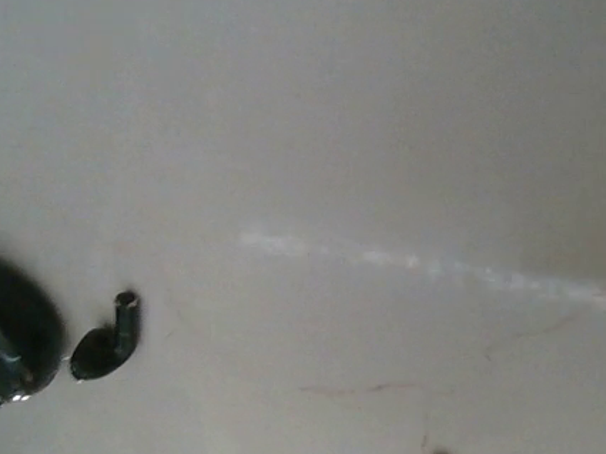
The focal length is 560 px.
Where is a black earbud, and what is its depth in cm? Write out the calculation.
Position in the image: (104, 347)
Edge pixels: (96, 328), (130, 356)
Apparent size = √((130 - 96)² + (356 - 328)²) = 44 px
Real size ≈ 1.3 cm
Distance = focal length × real size / apparent size = 560 × 1.3 / 44 = 16.5 cm
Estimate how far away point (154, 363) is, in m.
0.172
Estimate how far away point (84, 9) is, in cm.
11.5
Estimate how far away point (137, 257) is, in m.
0.149
